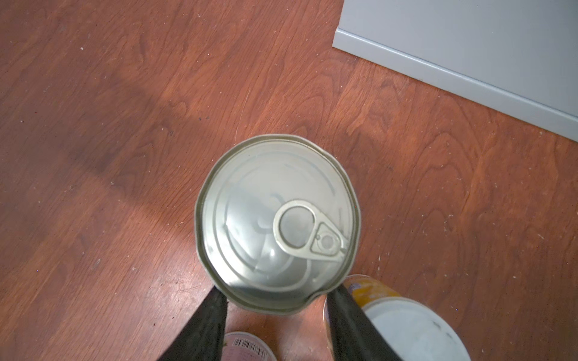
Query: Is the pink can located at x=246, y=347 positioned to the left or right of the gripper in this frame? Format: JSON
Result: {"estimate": "left"}
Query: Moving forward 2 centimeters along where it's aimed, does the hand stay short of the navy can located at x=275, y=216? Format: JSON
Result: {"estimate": false}
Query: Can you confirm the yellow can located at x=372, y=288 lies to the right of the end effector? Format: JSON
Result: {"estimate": true}
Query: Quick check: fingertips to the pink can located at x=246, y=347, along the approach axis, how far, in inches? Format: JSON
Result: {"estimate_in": 0.9}
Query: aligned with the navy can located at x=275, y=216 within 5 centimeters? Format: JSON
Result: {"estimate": true}
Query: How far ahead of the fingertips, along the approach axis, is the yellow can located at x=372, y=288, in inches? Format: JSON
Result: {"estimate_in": 1.1}
